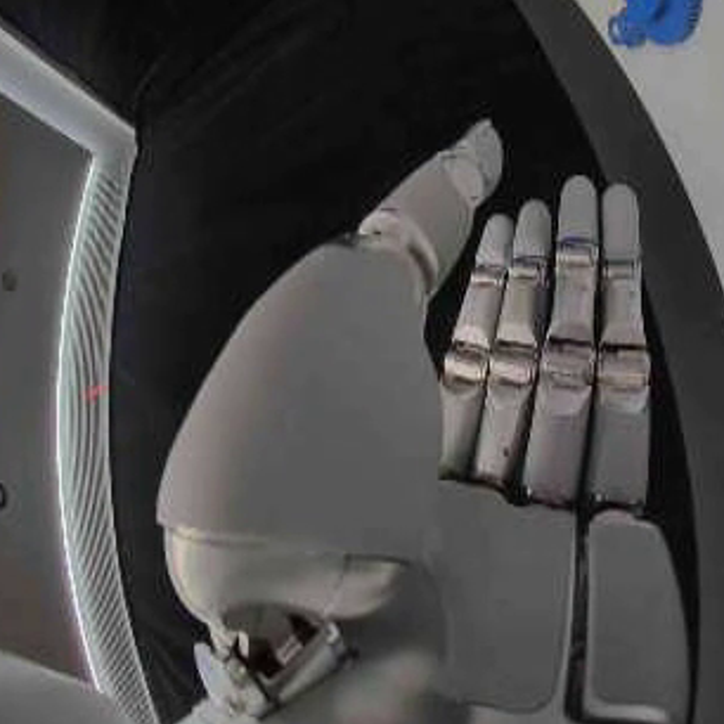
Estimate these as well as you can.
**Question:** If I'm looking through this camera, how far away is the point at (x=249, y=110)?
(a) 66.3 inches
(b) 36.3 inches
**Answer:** b

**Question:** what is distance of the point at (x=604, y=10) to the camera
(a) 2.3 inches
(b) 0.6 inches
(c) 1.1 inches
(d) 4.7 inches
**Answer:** d

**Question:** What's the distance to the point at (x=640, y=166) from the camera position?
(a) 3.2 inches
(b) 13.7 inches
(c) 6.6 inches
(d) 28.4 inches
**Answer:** c

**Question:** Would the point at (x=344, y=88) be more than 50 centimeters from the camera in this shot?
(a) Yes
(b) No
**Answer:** a

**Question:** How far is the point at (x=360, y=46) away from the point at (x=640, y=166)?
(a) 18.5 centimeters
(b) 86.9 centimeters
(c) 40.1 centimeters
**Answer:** b

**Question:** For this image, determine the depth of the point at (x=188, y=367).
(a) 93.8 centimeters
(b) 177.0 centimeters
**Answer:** a

